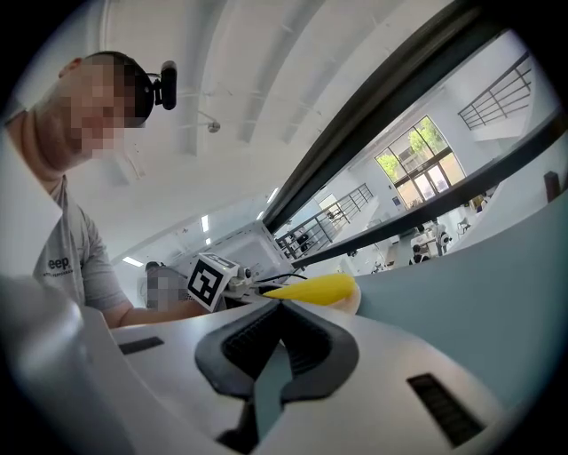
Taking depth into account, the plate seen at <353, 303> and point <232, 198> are 2.6 m apart.
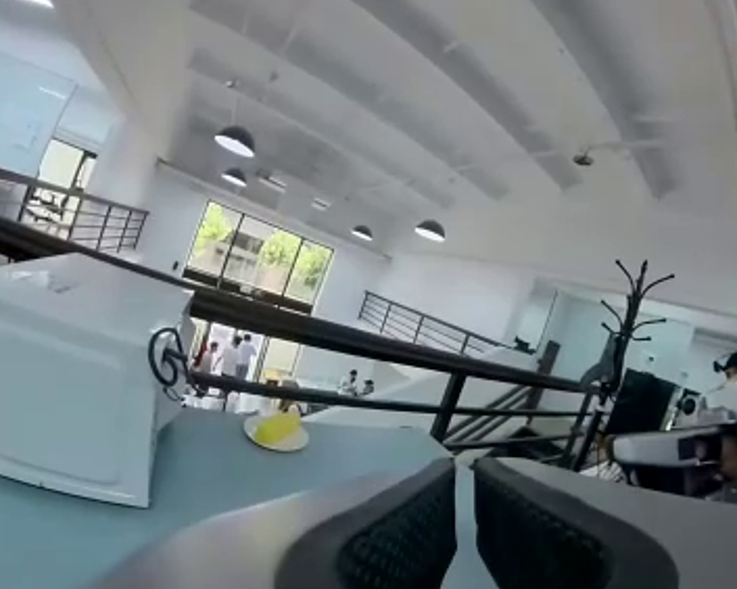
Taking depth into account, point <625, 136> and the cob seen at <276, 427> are 3.6 m apart.
